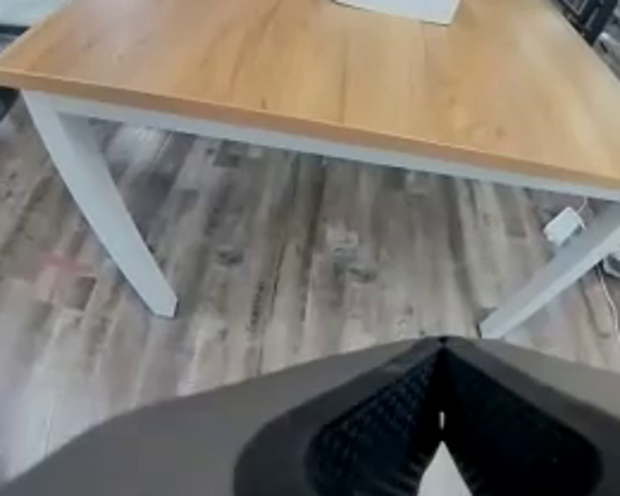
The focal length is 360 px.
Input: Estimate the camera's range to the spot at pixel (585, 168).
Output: Somewhere near 352 mm.
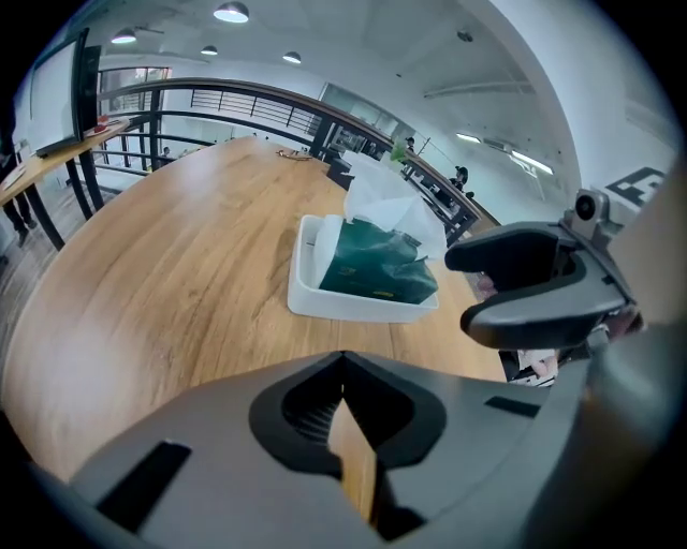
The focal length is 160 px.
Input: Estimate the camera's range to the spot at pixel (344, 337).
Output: Somewhere near 195 mm.
